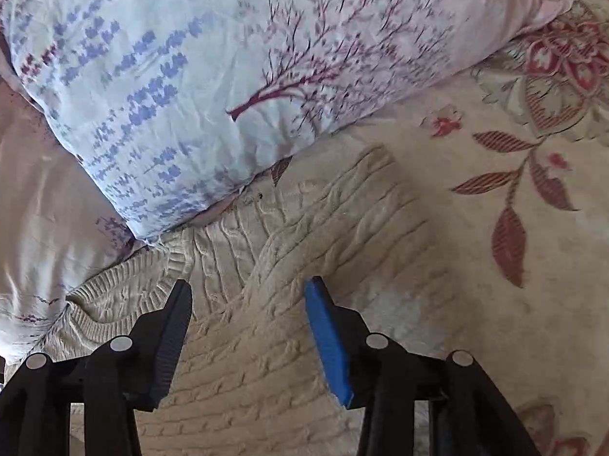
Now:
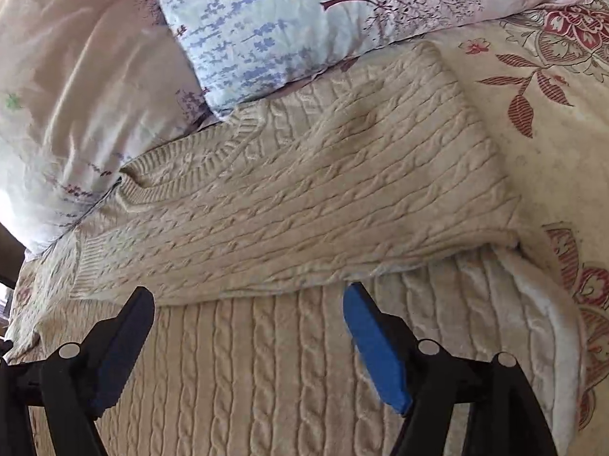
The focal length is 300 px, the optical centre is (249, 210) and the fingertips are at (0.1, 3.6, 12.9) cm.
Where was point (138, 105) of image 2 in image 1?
[61, 240]
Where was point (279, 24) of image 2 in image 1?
[180, 148]
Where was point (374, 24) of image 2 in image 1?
[305, 123]
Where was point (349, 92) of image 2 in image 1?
[281, 231]
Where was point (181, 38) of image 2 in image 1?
[82, 165]
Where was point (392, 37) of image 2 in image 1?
[332, 128]
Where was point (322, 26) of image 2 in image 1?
[236, 140]
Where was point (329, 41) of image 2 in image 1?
[248, 155]
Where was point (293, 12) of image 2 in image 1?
[194, 129]
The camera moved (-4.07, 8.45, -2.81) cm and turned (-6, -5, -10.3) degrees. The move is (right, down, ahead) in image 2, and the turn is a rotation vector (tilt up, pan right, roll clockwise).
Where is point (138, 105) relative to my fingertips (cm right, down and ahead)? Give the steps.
Same point in image 1: (61, 240)
Lens distortion: too large to triangulate
Estimated depth: about 29.1 cm
Right of the camera: about -11.9 cm
Down from the camera: about -11.2 cm
From the fingertips = (right, down, depth) - fingertips = (-11.9, -11.2, 29.1) - (0.1, 3.6, 12.9) = (-12.0, -14.8, 16.2) cm
Between the fingers? no
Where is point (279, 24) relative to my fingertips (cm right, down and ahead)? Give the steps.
Same point in image 1: (180, 148)
Lens distortion: too large to triangulate
Estimated depth: about 20.2 cm
Right of the camera: about 2.3 cm
Down from the camera: about -14.6 cm
From the fingertips = (right, down, depth) - fingertips = (2.3, -14.6, 20.2) - (0.1, 3.6, 12.9) = (2.2, -18.2, 7.3) cm
Between the fingers? no
